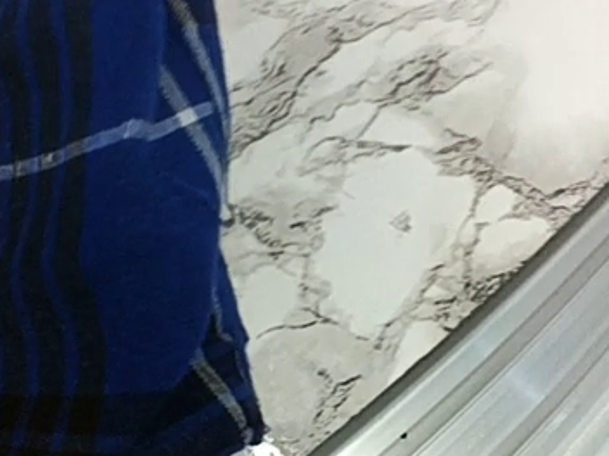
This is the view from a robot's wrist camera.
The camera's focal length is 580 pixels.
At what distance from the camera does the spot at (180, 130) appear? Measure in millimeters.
Its depth is about 130 mm.
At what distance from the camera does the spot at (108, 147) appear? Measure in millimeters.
Its depth is about 122 mm.
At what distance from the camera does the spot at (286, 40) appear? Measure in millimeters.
Its depth is about 153 mm.
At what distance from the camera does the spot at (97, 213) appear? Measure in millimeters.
Its depth is about 123 mm.
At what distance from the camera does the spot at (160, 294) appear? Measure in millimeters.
Its depth is about 127 mm.
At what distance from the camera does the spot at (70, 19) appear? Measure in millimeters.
Its depth is about 118 mm.
